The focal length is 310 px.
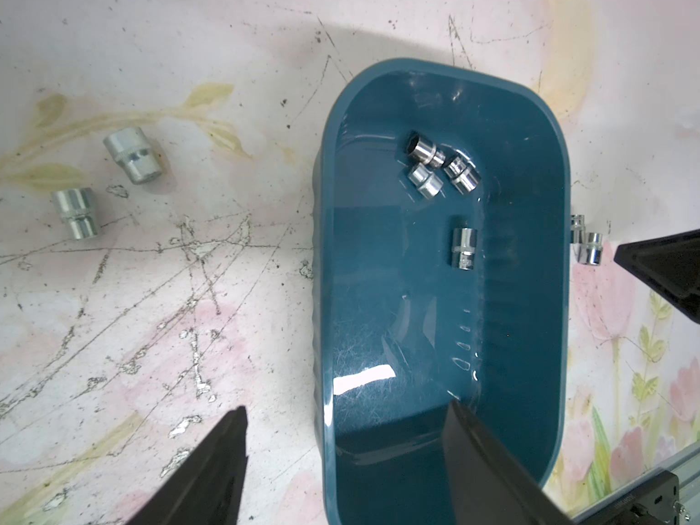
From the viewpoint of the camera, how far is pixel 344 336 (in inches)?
8.39

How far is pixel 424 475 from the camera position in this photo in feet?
0.718

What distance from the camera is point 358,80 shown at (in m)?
0.139

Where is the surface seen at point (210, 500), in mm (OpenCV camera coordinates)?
(-33, 53, 74)

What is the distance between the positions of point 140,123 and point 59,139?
37mm

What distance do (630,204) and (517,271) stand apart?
0.222 metres

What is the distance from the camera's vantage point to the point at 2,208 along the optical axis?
14.6 cm

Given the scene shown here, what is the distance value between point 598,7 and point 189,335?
0.450 metres

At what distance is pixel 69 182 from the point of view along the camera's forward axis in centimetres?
15.5

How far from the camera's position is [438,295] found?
240 millimetres

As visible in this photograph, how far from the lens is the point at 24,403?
0.508ft

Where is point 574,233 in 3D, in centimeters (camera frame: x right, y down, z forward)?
(20.7, -2.5, 28.4)

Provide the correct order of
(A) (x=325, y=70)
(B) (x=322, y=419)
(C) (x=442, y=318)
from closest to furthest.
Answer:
1. (B) (x=322, y=419)
2. (A) (x=325, y=70)
3. (C) (x=442, y=318)

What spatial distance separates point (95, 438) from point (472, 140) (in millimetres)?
291

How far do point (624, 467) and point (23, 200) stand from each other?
572mm

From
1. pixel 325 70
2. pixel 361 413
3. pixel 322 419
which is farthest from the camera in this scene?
pixel 361 413

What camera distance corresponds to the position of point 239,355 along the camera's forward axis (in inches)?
7.54

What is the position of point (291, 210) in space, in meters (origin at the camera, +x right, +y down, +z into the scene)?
(-0.038, -0.032, 0.197)

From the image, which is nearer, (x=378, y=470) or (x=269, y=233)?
(x=269, y=233)

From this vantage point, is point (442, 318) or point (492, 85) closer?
point (492, 85)

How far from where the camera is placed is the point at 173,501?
6.3 centimetres

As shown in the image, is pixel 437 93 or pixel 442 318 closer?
pixel 437 93

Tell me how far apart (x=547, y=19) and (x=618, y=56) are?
10.5cm
